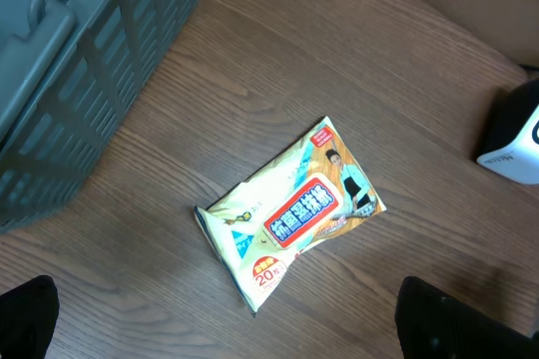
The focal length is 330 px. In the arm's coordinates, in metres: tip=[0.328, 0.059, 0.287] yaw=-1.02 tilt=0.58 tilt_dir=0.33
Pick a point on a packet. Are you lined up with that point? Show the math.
Packet: at (303, 200)
Spot straight below the gripper: (184, 234)
Offset right in the picture ≈ 0.132 m
Offset up in the picture ≈ 0.041 m
Picture right, in the arm's axes = (cos(yaw), sin(yaw)) = (cos(-1.02), sin(-1.02)) = (0.523, -0.852)
Picture up, in the arm's axes = (-sin(yaw), cos(yaw)) = (0.852, 0.523)
Move = offset right × picture right + offset up × picture up = 0.132 × (0.523, -0.852) + 0.041 × (0.852, 0.523) = (0.104, -0.091) m
Goal = tip + move = (0.328, 0.059) + (0.104, -0.091) = (0.432, -0.032) m
Length of the move = √(0.104² + (-0.091)²) = 0.138 m
Lined up (within 0.02 m)? 0.138 ≥ 0.02, so no
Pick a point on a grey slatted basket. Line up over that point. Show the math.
Grey slatted basket: at (6, 135)
Spot straight below the gripper: (184, 234)
Offset right in the picture ≈ -0.088 m
Offset up in the picture ≈ 0.058 m
Picture right, in the arm's axes = (cos(yaw), sin(yaw)) = (cos(-1.02), sin(-1.02)) = (0.523, -0.852)
Picture up, in the arm's axes = (-sin(yaw), cos(yaw)) = (0.852, 0.523)
Move = offset right × picture right + offset up × picture up = -0.088 × (0.523, -0.852) + 0.058 × (0.852, 0.523) = (0.003, 0.105) m
Goal = tip + move = (0.328, 0.059) + (0.003, 0.105) = (0.331, 0.164) m
Length of the move = √(0.003² + 0.105²) = 0.105 m
Lined up before moving (within 0.02 m)? 0.105 ≥ 0.02, so no
